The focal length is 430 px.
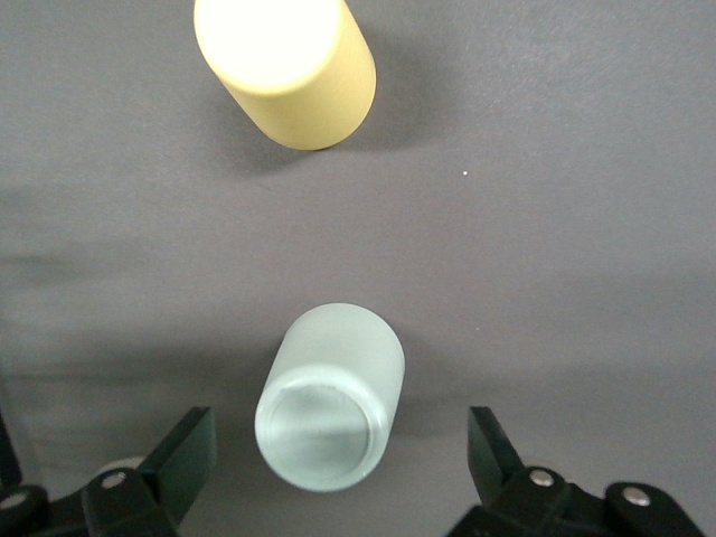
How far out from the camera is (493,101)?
240 mm

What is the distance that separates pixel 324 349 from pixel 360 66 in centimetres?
13.1

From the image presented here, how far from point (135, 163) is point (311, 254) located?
0.380ft

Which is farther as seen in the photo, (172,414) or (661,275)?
(172,414)

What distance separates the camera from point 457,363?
261 millimetres

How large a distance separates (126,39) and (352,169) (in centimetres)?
14.8

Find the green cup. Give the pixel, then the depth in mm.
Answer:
(327, 410), 173 mm

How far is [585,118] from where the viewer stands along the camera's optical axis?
0.24 meters

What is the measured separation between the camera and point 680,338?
25.4 centimetres

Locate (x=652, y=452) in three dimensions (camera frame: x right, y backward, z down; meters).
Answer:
(0.180, -0.264, 0.112)

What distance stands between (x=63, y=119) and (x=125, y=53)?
5.4cm

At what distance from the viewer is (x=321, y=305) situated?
259 millimetres

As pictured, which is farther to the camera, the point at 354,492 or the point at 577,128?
the point at 354,492

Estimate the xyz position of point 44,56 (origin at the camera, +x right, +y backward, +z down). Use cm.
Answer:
(-18.2, -24.6, -12.3)

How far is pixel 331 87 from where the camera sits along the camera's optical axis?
7.12 inches

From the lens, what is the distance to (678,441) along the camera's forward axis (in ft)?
0.86

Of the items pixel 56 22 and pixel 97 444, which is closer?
pixel 56 22

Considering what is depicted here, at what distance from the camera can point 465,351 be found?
26.0 cm
